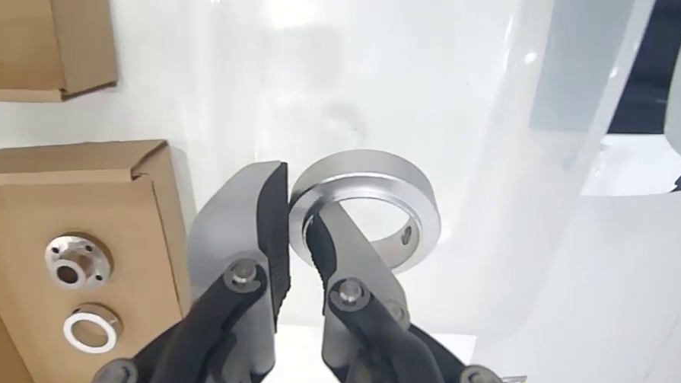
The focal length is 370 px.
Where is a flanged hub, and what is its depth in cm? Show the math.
Pixel: (77, 262)
Edges: (77, 234), (77, 288)
Size in pixels = 288 - 234 = 54 px
Actual size: about 4.6 cm
Depth = focal length * actual size / size in pixels = 370 * 4.6 / 54 = 31.5 cm
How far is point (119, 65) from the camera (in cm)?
25.1
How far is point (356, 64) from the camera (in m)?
0.250
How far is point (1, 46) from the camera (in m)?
0.242
